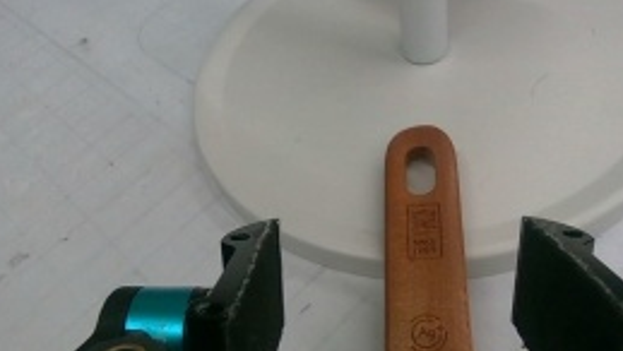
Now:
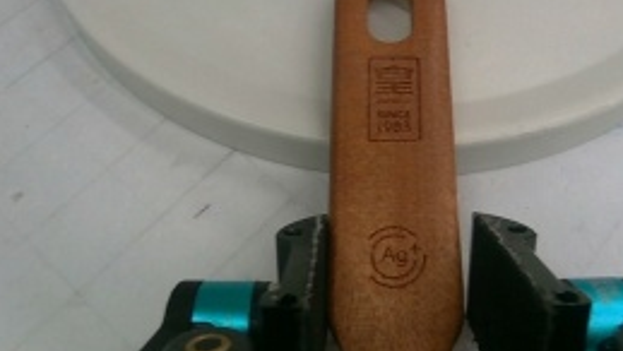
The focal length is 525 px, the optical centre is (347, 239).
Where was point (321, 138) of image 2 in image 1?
[379, 257]
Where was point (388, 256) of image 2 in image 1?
[423, 333]
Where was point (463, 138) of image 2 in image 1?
[471, 254]
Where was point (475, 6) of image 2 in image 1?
[483, 160]
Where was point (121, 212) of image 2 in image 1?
hidden
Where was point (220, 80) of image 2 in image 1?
[314, 222]
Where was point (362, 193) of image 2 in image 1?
[405, 293]
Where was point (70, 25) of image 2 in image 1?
[216, 188]
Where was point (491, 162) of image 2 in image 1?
[499, 267]
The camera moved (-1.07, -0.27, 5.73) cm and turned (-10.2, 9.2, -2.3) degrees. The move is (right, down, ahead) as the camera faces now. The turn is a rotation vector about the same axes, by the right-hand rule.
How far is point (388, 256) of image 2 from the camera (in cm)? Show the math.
Match in image 1: (423, 333)
Lens distortion: small
With the camera's turn undone = (423, 333) rotated by (10.2, -9.2, 2.3) degrees = (336, 239)
Shift in x = 336 - 388 = -52 px
Pixels from centre = 336 - 347 = -11 px
Depth = (focal length * move right - pixels from centre * move ahead) / shift = (525 * (-1.07) - (-11) * 5.73) / (-52) = (-561.75 - (-63.03)) / (-52) = -498.72 / (-52) = 9.6 cm
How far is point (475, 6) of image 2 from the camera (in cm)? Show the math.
Match in image 1: (483, 160)
Lens distortion: small
With the camera's turn undone = (483, 160) rotated by (10.2, -9.2, 2.3) degrees = (405, 68)
Shift in x = 405 - 475 = -70 px
Pixels from centre = 405 - 347 = 58 px
Depth = (focal length * move right - pixels from centre * move ahead) / shift = (525 * (-1.07) - 58 * 5.73) / (-70) = (-561.75 - 332.34) / (-70) = -894.09 / (-70) = 12.8 cm
